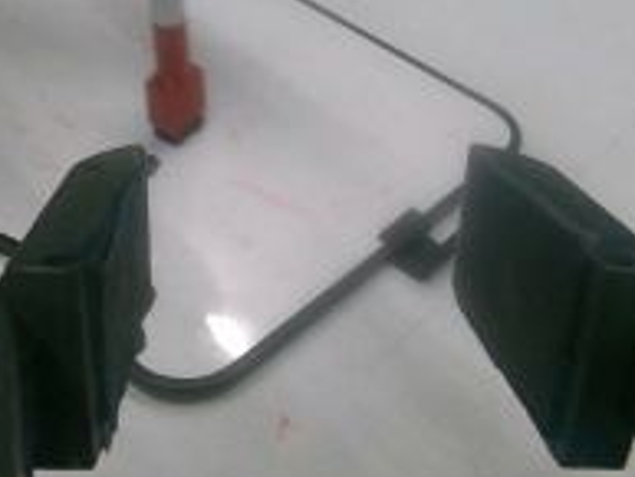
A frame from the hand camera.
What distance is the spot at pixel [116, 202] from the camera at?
3.4 in
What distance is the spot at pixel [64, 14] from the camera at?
10.5 in
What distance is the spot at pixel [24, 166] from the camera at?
8.2 in
